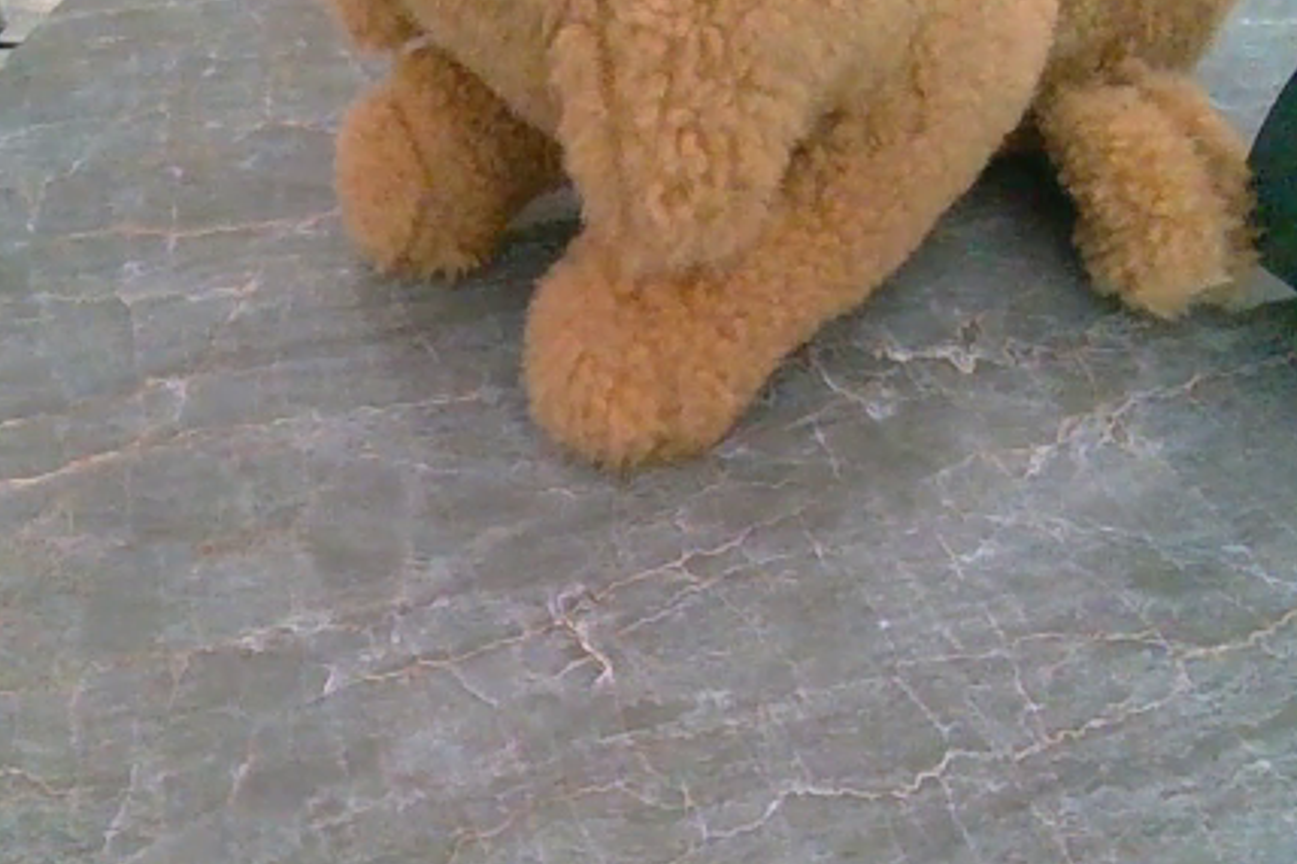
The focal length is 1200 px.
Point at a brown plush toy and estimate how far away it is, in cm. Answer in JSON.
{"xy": [768, 19], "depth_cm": 17.8}
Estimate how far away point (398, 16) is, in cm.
25.0
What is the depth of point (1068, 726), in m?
0.193
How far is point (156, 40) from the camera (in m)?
0.401
